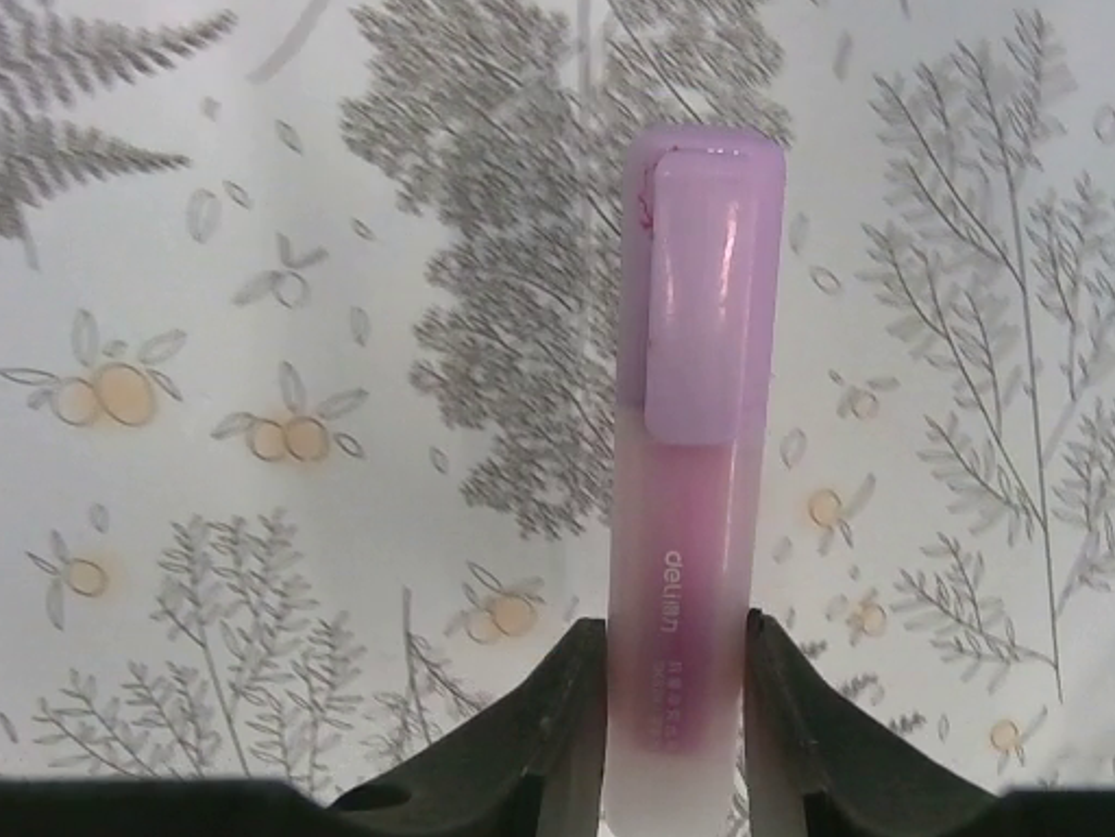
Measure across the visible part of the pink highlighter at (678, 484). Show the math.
Physical size ~ 2.2 cm
Endpoints: (615, 480), (759, 490)
Size in pixels = sqrt((759 - 615)**2 + (490 - 480)**2) = 144 px
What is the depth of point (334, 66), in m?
0.166
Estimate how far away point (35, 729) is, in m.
0.196
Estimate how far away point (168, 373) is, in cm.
17.8
